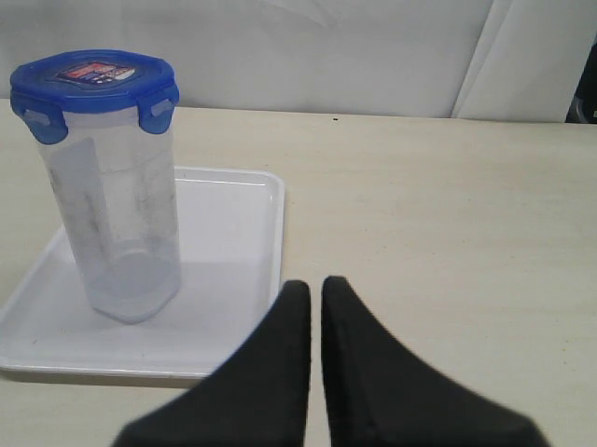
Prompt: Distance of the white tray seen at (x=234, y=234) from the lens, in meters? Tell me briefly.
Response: Looks like 0.446 meters.

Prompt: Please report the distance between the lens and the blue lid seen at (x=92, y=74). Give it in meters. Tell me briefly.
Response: About 0.250 meters.

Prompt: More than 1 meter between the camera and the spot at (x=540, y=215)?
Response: No

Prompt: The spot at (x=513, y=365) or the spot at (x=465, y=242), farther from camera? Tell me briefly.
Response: The farther one is the spot at (x=465, y=242).

